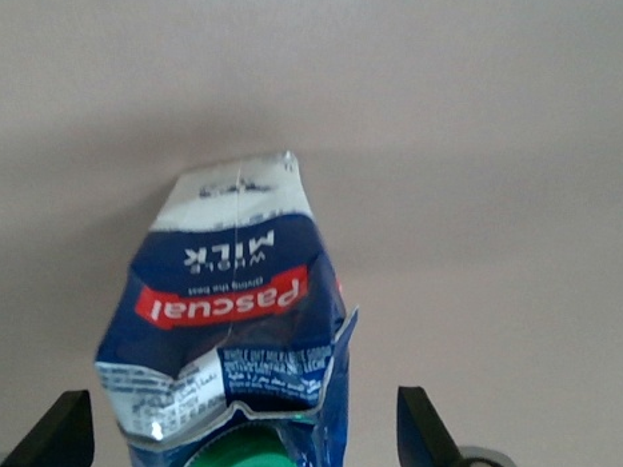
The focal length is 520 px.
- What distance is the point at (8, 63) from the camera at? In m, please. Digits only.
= 0.266
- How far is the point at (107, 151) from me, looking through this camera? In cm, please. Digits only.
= 29.1
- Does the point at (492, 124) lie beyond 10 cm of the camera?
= yes
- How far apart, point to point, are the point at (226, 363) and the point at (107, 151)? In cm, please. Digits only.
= 20.5
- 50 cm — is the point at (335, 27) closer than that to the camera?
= yes
